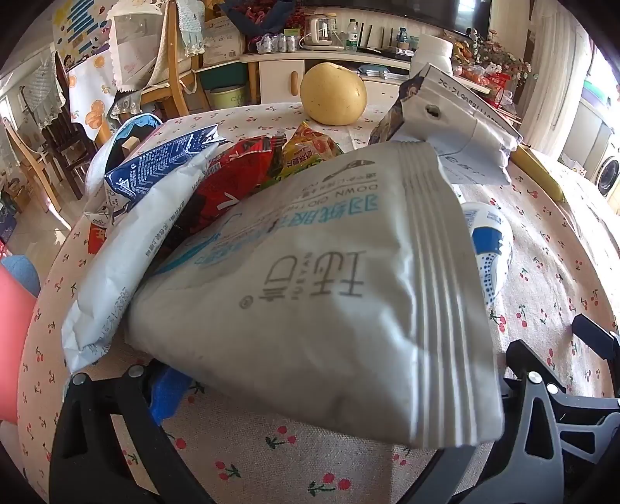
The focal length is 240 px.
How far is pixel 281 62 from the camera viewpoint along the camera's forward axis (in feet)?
3.062

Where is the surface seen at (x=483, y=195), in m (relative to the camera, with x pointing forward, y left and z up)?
(0.180, -0.173, 0.056)

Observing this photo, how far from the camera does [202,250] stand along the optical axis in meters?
0.091

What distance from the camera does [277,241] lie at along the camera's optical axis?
62 millimetres

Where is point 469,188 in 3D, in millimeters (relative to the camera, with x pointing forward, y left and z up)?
(186, -158, 63)

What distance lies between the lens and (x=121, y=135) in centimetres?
28.9

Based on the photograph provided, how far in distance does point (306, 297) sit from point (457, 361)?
3.3 cm

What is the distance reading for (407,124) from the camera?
0.071 m

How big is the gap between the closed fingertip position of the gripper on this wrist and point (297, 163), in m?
0.097

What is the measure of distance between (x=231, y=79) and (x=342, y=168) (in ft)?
4.810

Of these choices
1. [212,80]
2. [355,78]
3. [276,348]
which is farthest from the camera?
[212,80]

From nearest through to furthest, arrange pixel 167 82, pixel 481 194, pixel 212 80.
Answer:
pixel 481 194 → pixel 167 82 → pixel 212 80

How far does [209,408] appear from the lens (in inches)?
3.50

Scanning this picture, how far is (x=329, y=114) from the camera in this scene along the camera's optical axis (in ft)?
0.775

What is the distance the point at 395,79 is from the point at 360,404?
1.441m

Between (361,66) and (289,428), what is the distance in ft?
4.753

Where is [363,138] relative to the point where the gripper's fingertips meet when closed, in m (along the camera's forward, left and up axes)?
(0.104, -0.063, 0.161)

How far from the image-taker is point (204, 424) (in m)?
0.083

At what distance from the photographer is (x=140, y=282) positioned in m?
0.085

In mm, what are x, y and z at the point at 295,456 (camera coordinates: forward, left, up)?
(76, 5, -90)

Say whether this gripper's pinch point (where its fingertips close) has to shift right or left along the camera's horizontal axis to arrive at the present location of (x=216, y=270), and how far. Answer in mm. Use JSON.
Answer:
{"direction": "left", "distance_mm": 28}

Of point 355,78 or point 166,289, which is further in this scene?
point 355,78

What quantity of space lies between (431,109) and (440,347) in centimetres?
7.7

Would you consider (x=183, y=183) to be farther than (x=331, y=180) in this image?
Yes

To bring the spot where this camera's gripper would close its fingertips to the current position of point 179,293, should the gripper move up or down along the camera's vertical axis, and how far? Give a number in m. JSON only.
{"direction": "up", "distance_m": 0.022}

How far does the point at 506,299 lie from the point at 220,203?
188 millimetres

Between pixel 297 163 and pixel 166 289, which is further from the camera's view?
pixel 297 163
